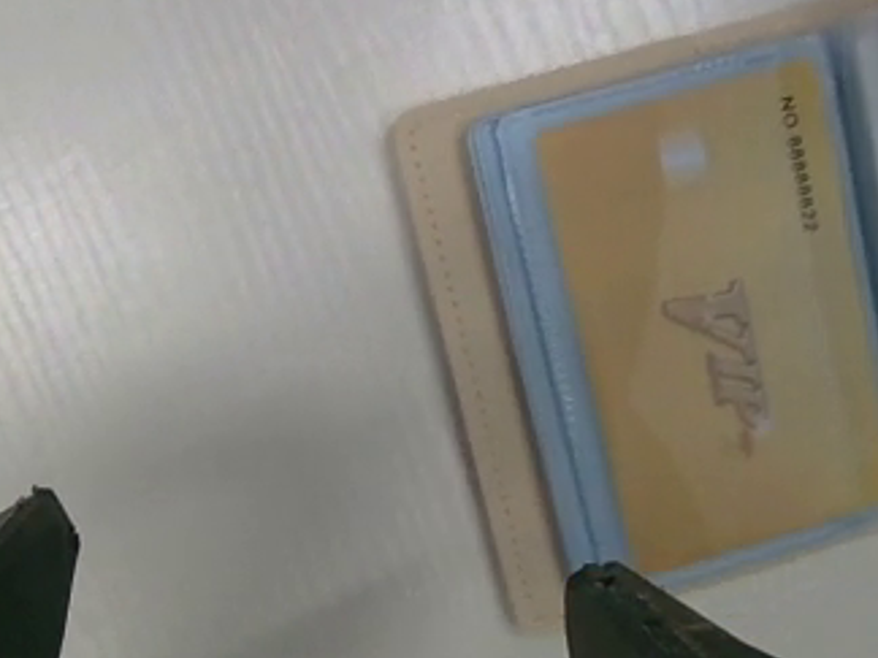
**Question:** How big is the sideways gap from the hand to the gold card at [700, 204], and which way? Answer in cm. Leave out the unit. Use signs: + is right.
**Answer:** 7.0

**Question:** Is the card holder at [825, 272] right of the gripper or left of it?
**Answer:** right

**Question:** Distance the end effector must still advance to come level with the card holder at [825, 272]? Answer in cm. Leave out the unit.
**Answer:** 7.2

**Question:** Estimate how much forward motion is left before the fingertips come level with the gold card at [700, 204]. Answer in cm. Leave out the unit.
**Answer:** 7.9

